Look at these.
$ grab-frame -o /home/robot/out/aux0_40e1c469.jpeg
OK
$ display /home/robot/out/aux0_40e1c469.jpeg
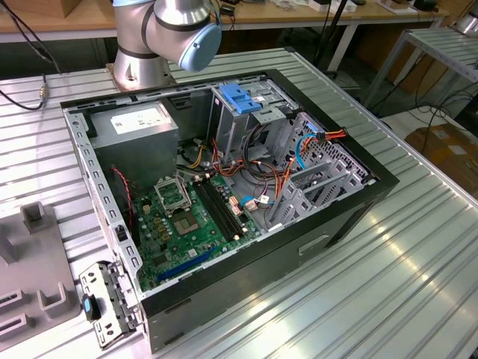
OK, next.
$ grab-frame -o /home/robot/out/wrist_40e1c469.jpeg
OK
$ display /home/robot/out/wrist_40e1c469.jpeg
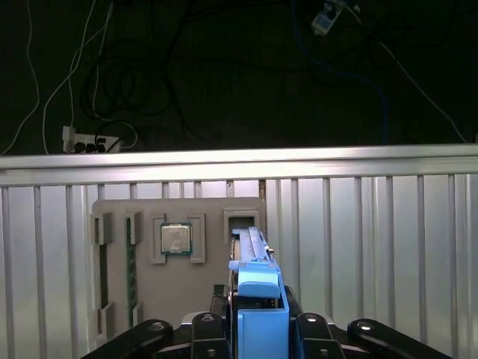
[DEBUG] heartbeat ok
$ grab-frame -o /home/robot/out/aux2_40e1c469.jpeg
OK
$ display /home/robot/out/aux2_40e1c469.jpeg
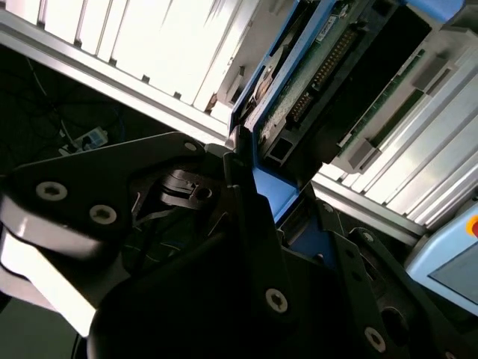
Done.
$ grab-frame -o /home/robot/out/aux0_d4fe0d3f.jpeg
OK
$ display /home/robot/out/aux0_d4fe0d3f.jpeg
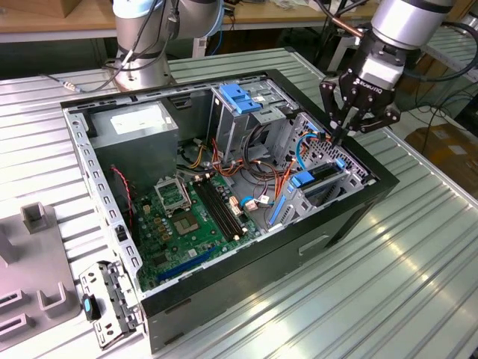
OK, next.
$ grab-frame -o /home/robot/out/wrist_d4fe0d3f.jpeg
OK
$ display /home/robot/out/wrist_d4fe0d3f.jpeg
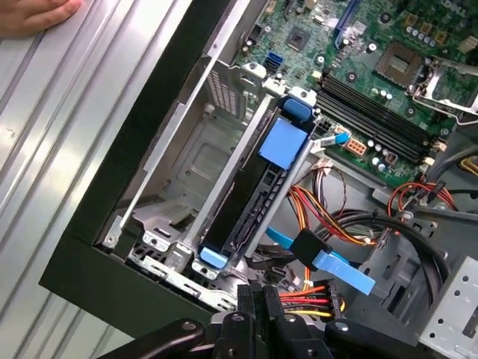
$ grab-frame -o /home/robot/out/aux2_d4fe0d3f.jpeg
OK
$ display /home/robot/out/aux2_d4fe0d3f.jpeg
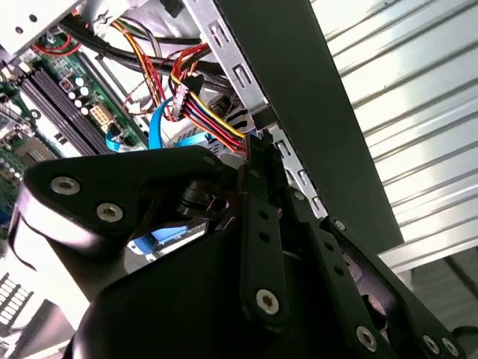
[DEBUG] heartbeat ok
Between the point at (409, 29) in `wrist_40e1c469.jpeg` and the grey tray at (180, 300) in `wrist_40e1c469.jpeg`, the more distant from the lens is the point at (409, 29) in `wrist_40e1c469.jpeg`.
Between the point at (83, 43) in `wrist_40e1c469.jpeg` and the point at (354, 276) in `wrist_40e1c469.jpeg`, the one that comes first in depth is the point at (354, 276) in `wrist_40e1c469.jpeg`.
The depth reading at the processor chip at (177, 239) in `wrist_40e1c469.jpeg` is 343 millimetres.
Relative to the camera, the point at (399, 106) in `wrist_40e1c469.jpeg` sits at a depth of 1189 millimetres.
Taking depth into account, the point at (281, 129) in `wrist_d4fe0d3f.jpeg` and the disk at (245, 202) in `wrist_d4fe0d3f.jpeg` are 50 millimetres apart.
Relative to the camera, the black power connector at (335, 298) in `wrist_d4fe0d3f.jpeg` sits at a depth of 173 millimetres.
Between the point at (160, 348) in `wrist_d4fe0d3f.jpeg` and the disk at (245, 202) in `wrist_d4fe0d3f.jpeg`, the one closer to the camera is the point at (160, 348) in `wrist_d4fe0d3f.jpeg`.
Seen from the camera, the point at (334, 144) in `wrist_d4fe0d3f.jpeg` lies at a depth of 324 millimetres.
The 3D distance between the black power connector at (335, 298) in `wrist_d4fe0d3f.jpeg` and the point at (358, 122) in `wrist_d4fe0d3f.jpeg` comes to 210 millimetres.
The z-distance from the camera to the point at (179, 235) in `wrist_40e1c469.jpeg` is 343 millimetres.
